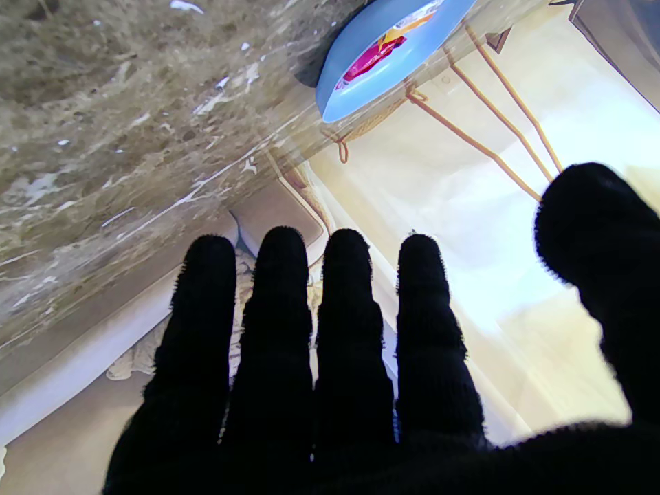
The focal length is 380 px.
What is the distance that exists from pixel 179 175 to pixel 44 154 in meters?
0.12

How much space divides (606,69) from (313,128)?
61.0 centimetres

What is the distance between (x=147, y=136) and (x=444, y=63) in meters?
0.52

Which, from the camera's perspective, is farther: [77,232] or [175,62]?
[77,232]

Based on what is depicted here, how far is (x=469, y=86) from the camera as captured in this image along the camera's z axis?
625 millimetres

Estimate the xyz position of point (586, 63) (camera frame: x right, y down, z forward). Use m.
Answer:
(0.462, -0.332, 0.663)

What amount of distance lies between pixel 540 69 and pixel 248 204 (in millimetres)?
560

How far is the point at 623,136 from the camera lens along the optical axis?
0.64 metres

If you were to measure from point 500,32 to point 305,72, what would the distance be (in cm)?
53.9

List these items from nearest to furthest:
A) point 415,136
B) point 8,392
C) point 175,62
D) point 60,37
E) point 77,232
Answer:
point 60,37, point 175,62, point 77,232, point 8,392, point 415,136

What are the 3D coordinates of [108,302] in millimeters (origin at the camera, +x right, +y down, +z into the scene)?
(-270, 67, 460)

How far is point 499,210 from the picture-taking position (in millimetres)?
580

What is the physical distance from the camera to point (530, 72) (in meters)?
0.65

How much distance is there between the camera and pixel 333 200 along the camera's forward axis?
0.56m

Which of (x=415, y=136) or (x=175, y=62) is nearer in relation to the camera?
(x=175, y=62)

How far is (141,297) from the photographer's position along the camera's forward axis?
0.48m

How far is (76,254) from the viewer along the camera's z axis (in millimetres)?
286

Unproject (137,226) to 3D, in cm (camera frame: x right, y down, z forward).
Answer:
(-16.3, -1.8, 31.9)

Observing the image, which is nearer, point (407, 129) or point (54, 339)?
point (54, 339)

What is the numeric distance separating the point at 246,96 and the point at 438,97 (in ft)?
1.56

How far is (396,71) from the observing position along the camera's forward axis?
1.103 feet

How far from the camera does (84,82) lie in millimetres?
135

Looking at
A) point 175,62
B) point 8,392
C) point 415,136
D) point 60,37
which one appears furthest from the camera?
point 415,136
